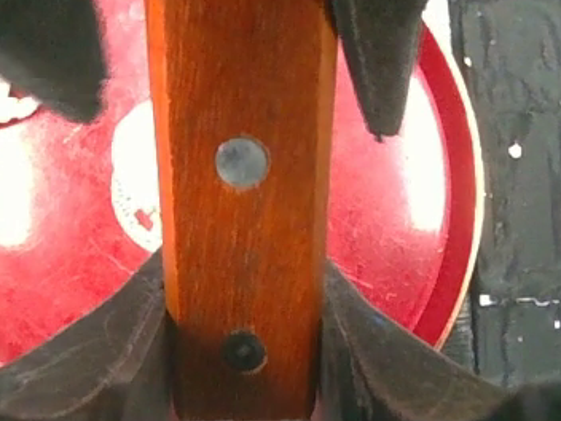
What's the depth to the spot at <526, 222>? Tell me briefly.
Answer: Close to 35.7 centimetres.
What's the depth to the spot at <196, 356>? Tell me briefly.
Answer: Close to 10.4 centimetres.
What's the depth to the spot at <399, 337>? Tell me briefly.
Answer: Close to 9.4 centimetres.
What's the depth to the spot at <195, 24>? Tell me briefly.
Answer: Close to 8.2 centimetres.
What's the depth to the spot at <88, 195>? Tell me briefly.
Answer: Close to 36.2 centimetres.
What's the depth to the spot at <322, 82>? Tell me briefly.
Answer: Close to 8.8 centimetres.
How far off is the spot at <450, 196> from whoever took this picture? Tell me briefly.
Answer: Around 35.2 centimetres.
